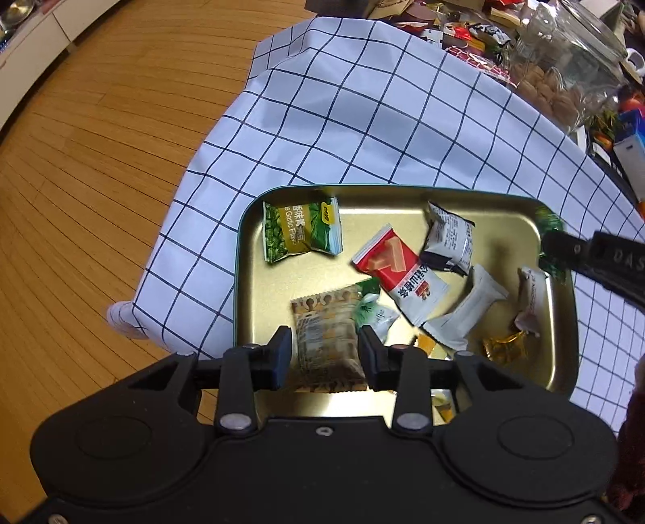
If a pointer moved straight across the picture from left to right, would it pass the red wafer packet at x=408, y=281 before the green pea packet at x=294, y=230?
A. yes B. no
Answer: B
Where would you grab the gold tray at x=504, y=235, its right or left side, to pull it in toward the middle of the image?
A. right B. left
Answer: B
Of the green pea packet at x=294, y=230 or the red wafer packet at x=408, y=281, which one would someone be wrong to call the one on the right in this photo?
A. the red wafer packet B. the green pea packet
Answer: B
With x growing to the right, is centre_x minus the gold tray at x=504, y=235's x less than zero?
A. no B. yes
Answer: B
